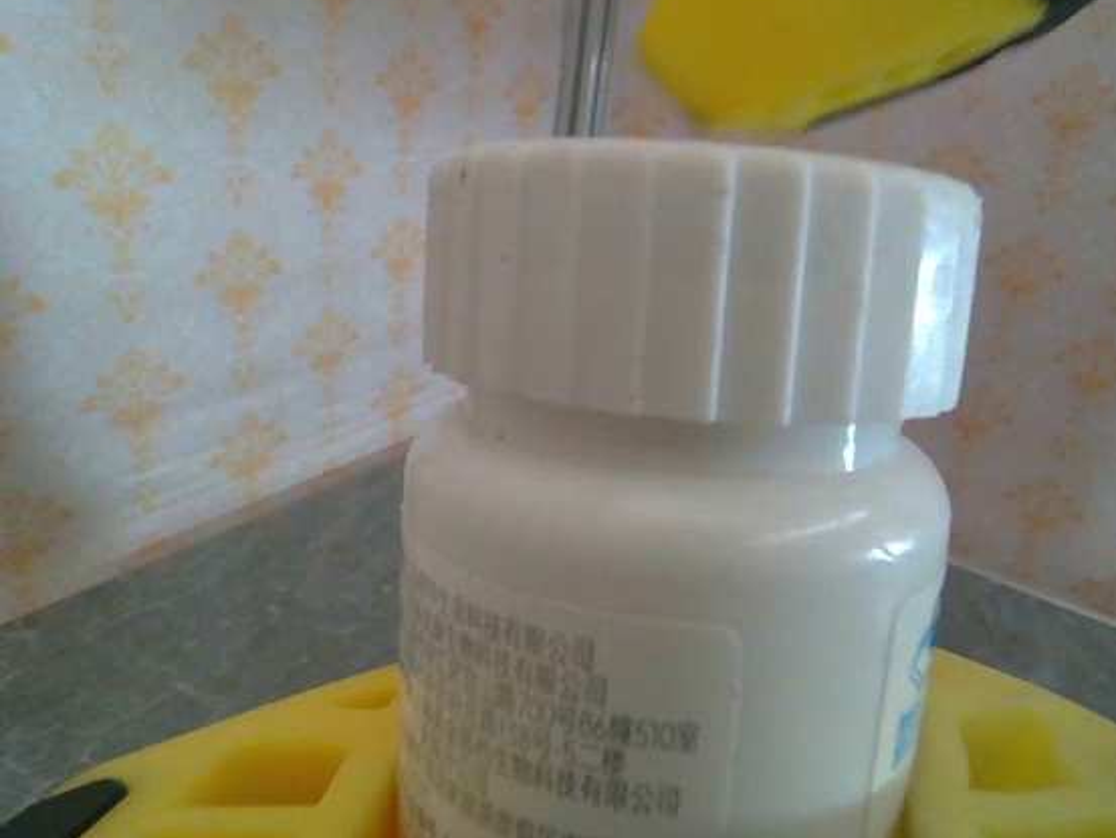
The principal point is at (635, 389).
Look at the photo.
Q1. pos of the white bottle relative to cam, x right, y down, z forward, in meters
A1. (0.002, 0.007, 0.046)

